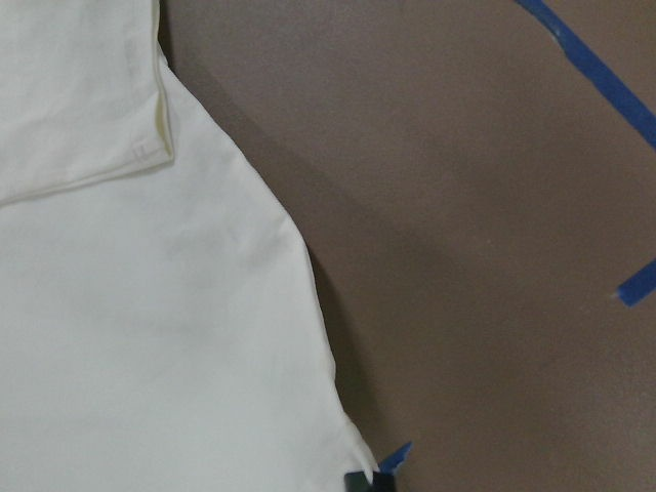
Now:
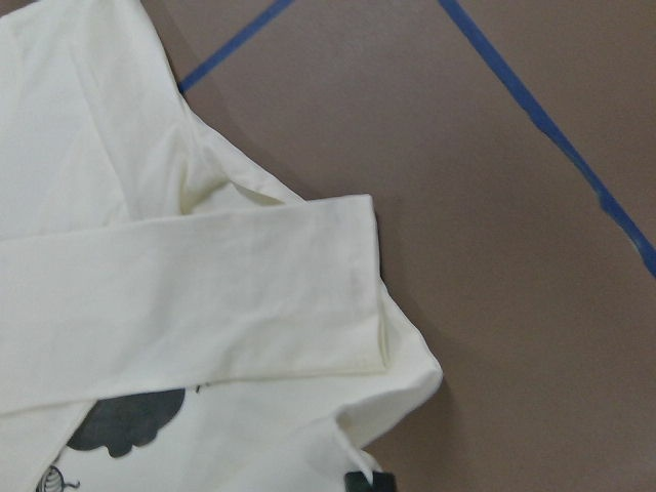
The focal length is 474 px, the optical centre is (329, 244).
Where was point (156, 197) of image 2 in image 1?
out of view
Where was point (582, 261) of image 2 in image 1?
[491, 69]
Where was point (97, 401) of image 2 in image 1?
out of view
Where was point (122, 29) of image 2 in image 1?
out of view
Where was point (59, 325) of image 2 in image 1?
out of view
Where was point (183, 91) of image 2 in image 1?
out of view
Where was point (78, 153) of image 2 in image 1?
out of view
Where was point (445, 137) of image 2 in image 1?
out of view
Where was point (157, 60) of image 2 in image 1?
out of view
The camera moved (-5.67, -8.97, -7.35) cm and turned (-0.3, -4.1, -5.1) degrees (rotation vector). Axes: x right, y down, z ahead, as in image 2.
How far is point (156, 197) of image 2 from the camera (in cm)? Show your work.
Same point in image 1: out of view, so can't triangulate
Estimated depth: about 37.3 cm
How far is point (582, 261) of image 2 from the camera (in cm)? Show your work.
Same point in image 1: (491, 69)
Lens distortion: small
Without the rotation = (491, 69) rotated by (0.3, 4.1, 5.1) degrees = (546, 78)
Disparity in y = 78 - 261 = -183 px
Pixels from centre = 78 - 244 = -166 px
Depth = (focal length * move down - pixels from centre * move ahead) / disparity = (474 * (-8.97) - (-166) * (-7.35)) / (-183) = (-4251.78 - 1220.1) / (-183) = -5471.88 / (-183) = 29.9 cm
